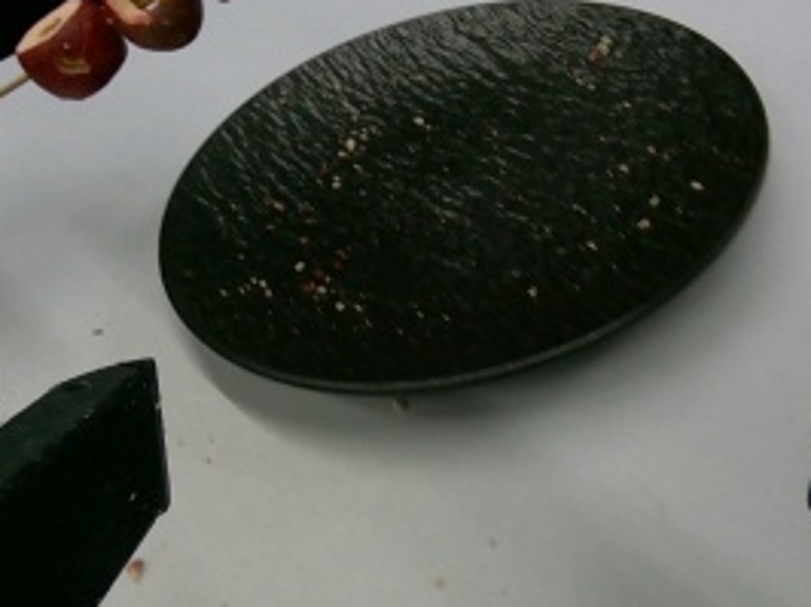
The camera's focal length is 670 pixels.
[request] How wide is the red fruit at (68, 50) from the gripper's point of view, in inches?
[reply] Roughly 1.2 in.
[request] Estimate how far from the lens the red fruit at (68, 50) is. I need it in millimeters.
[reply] 201 mm, roughly.
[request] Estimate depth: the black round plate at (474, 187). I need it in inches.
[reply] Around 9.3 in.
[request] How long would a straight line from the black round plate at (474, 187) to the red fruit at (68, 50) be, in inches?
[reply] ~5.3 in
